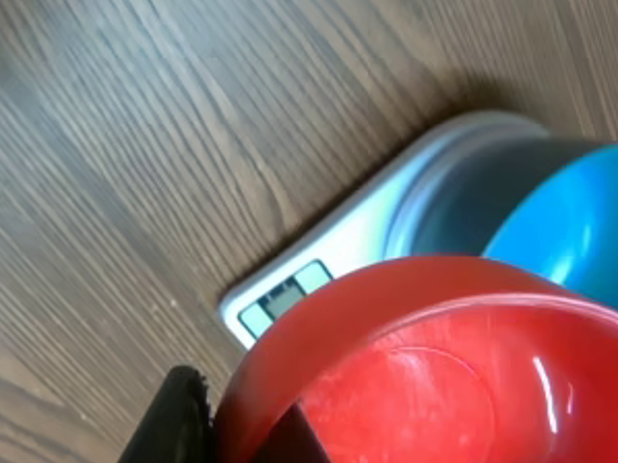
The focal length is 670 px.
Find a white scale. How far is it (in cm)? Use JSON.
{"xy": [362, 236], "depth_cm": 36.7}
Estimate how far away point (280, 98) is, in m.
0.347
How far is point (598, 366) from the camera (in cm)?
10.0
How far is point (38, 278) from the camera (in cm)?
32.9
